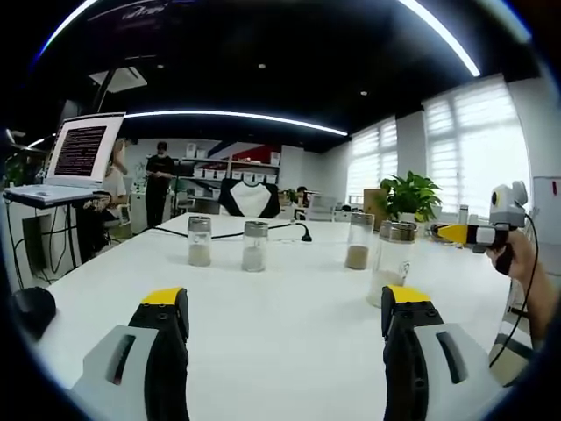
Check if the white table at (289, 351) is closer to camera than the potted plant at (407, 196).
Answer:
Yes
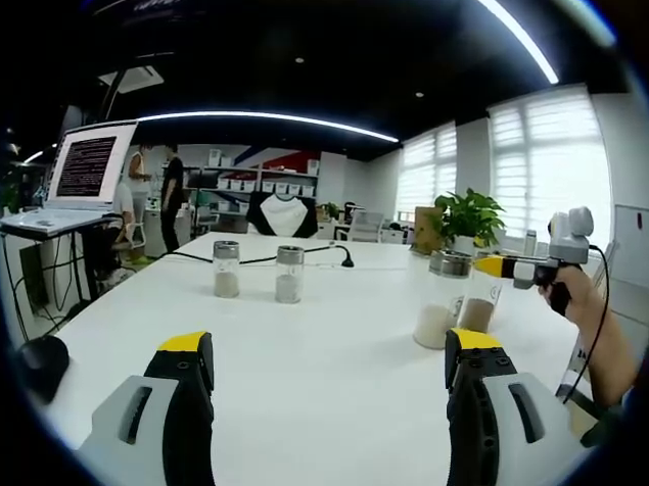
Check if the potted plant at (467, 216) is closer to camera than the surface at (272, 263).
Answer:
No
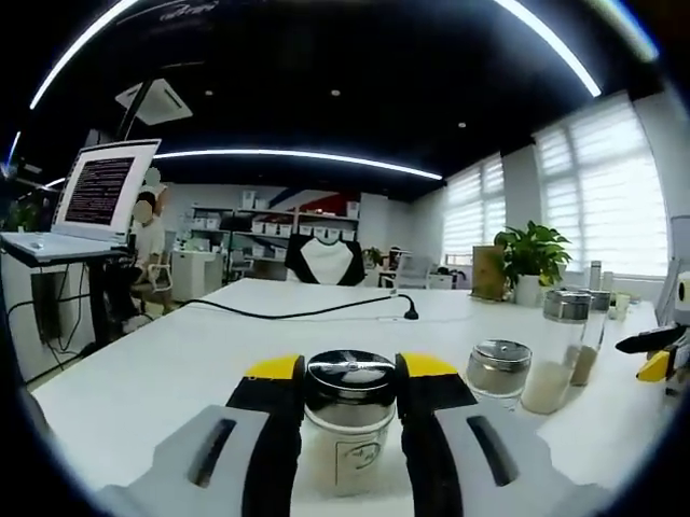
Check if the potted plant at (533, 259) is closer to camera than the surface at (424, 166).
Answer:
Yes
